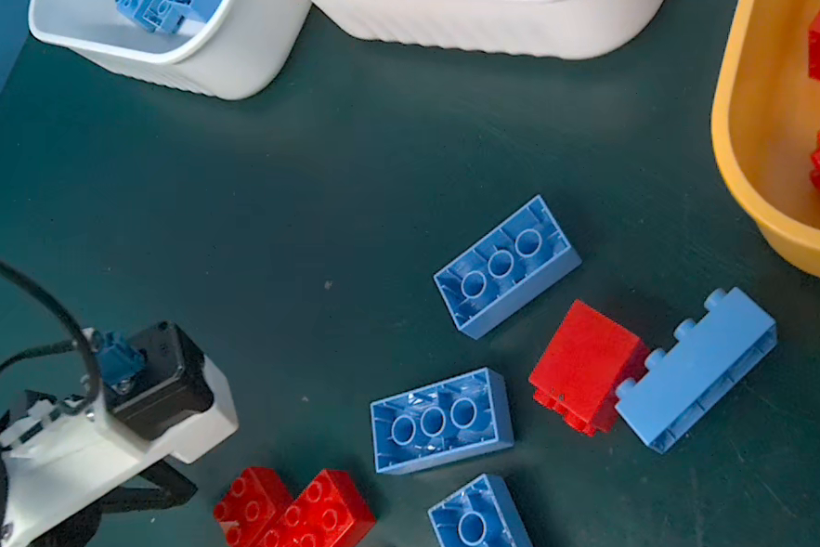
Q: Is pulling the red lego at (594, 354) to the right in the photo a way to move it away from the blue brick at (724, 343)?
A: no
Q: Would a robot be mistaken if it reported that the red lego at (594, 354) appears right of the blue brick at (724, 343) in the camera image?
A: yes
